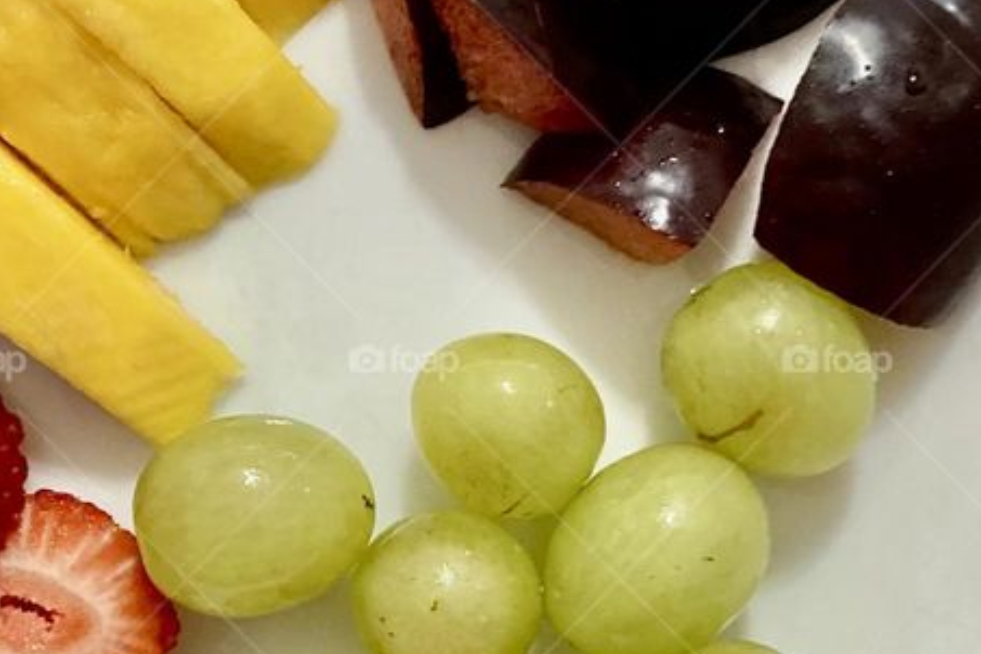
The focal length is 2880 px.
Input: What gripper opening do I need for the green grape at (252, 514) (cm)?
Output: ~2.1 centimeters
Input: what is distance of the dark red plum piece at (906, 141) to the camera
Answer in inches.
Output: ~11.8 inches
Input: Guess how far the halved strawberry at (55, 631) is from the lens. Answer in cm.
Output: ~30.7 centimeters
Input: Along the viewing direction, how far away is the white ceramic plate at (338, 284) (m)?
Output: ~0.319 meters
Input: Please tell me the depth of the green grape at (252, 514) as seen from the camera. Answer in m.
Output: ~0.297 meters
